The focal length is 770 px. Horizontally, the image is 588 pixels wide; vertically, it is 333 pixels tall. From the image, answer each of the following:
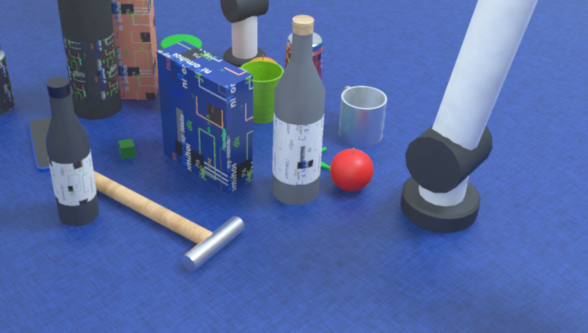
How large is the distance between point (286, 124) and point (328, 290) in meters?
0.251

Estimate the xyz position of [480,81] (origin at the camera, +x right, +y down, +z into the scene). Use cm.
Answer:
(25.0, -11.4, 104.0)

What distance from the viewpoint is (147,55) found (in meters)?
1.419

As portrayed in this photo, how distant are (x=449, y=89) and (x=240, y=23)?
0.557 metres

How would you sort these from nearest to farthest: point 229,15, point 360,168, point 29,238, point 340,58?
point 29,238
point 360,168
point 229,15
point 340,58

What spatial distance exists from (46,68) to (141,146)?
355 millimetres

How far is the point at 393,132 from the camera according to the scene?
141.0 cm

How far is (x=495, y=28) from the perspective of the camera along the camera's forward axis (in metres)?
0.988

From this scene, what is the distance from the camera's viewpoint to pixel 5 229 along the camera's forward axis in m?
1.155

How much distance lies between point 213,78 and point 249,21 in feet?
1.266

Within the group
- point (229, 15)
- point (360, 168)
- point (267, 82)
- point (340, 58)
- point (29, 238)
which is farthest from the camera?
point (340, 58)

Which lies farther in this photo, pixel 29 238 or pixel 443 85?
pixel 443 85

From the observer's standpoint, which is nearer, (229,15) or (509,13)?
(509,13)

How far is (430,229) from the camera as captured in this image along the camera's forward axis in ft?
3.876

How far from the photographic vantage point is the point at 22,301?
1.037 meters

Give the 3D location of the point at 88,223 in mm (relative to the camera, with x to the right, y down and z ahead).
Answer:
(-311, 86, 1171)

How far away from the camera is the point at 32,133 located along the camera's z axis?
53.20 inches

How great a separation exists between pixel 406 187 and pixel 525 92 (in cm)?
47.4

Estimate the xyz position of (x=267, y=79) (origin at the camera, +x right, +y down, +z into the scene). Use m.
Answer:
(-0.049, -0.161, 1.432)

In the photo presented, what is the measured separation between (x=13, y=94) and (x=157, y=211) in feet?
1.616

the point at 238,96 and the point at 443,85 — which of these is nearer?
the point at 238,96

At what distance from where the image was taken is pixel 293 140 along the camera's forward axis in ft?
3.794

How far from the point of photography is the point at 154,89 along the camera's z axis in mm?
1461
